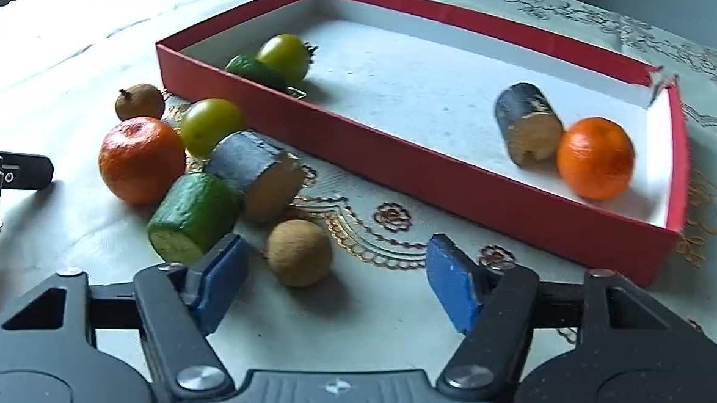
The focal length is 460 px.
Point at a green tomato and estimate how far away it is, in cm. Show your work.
Location: (284, 54)
Edge pixels: (268, 40), (308, 69)
Apparent size = sqrt((308 - 268)^2 + (69 - 40)^2) = 49 px
Actual size ≈ 3.2 cm
Distance from the camera = focal length * actual size / apparent size = 460 * 3.2 / 49 = 30.0 cm
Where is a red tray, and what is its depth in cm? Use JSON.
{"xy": [365, 29], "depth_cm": 38.4}
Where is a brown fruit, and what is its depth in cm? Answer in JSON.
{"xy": [138, 101], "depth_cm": 24.9}
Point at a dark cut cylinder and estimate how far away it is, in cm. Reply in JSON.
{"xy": [531, 131], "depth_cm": 22.6}
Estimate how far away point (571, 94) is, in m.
0.30
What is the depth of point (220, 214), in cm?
17.3
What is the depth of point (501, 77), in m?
0.32
